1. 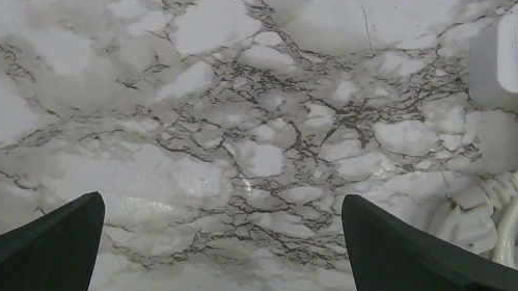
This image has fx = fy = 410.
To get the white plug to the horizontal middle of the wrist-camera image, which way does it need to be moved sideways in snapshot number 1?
left
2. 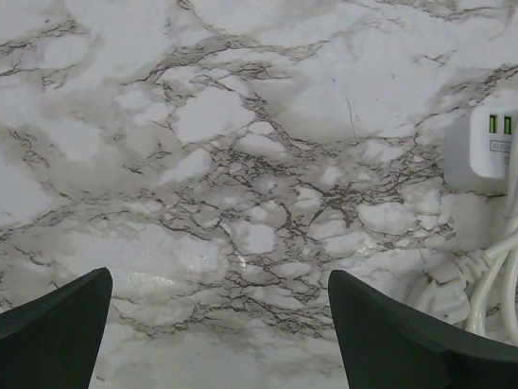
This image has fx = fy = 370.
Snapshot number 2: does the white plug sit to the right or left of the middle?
right
